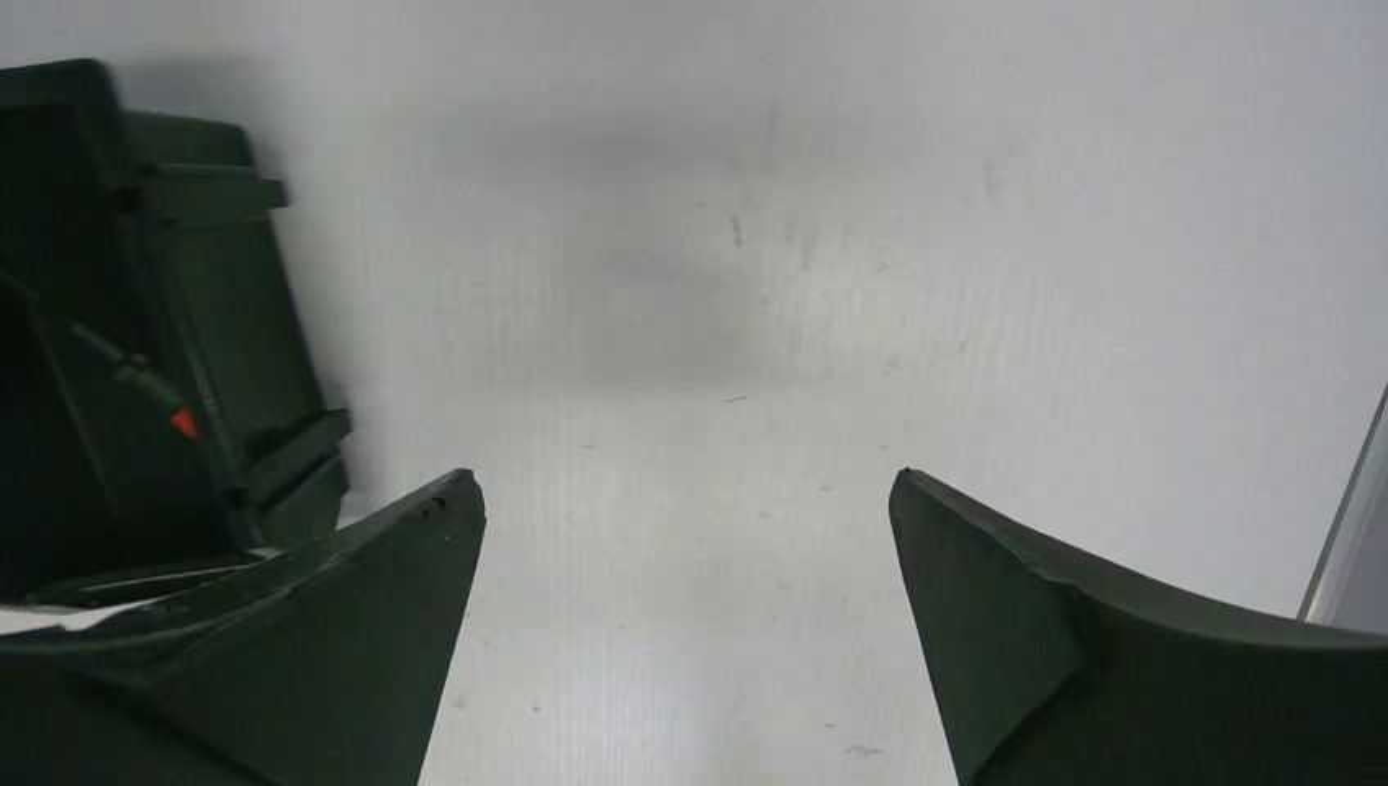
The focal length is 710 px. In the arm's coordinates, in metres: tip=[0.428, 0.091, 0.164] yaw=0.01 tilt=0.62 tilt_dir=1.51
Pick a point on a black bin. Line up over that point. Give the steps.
Black bin: pixel (146, 490)
Where the gripper would land: (674, 351)
Offset right in the image ≈ -0.220 m
Offset up in the image ≈ -0.056 m
Image right, in the arm's axes = (cos(yaw), sin(yaw)) = (cos(0.01), sin(0.01)) = (1.000, 0.010)
Image up, in the arm's axes = (-sin(yaw), cos(yaw)) = (-0.010, 1.000)
Move = offset right × image right + offset up × image up = -0.220 × (1.000, 0.010) + (-0.056) × (-0.010, 1.000) = (-0.219, -0.058) m
Target = tip + move = (0.428, 0.091) + (-0.219, -0.058) = (0.209, 0.033) m
Length of the move = √((-0.219)² + (-0.058)²) = 0.227 m
Lined up already (within 0.02 m)? 0.227 ≥ 0.02, so no
